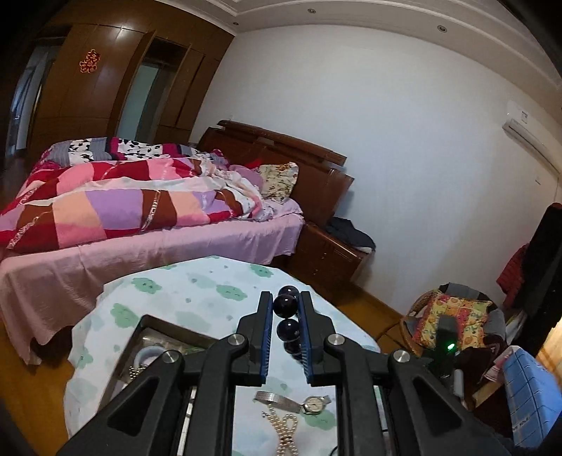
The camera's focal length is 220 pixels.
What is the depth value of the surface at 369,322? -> about 1.567 metres
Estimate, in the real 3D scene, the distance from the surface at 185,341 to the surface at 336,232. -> about 1.495 metres
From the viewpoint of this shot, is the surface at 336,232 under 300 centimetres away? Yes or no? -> yes
